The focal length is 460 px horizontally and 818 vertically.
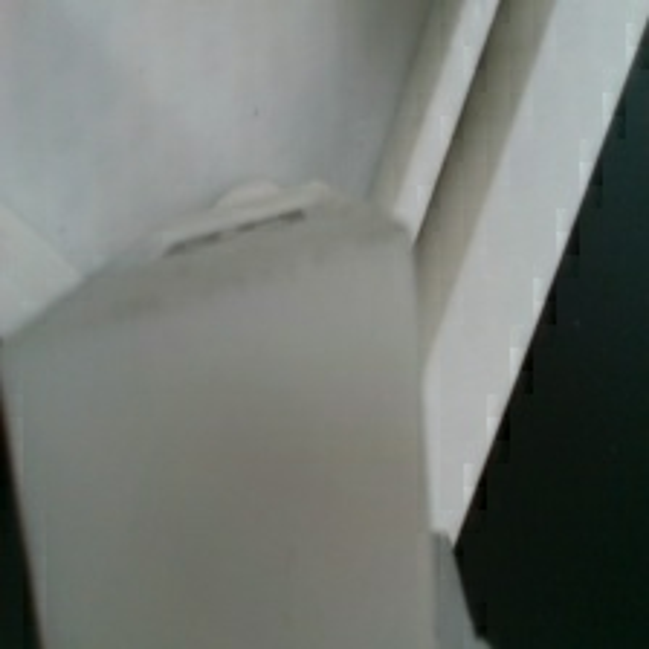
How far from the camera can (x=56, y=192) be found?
0.375 ft

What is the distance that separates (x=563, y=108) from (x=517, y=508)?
7.4 cm

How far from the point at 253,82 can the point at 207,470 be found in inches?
3.17

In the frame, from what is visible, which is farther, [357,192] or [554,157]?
[357,192]

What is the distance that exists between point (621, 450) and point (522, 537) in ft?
0.117

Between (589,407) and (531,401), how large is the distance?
0.020 m

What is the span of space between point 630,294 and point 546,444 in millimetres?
36

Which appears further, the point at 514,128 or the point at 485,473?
the point at 485,473

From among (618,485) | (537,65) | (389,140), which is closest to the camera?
(537,65)

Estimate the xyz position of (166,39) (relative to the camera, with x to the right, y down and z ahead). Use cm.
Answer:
(-4.0, -3.9, 11.4)

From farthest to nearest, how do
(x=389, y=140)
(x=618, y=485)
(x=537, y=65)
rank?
(x=618, y=485) → (x=389, y=140) → (x=537, y=65)

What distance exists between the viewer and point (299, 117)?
0.120 m

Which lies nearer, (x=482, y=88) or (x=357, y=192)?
(x=482, y=88)

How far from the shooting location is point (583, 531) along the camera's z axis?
0.489 ft

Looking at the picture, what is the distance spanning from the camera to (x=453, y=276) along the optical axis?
0.342ft

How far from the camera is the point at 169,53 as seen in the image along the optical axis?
114mm

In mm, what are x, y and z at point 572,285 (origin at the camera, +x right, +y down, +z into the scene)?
(73, -6, 138)

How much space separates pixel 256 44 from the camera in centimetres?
11.7

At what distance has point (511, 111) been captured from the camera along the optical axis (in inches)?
3.99

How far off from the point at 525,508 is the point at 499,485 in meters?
0.010

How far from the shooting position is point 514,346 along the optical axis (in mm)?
107

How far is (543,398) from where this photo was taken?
14.1cm

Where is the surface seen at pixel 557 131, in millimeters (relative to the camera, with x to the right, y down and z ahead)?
(51, -24, 103)
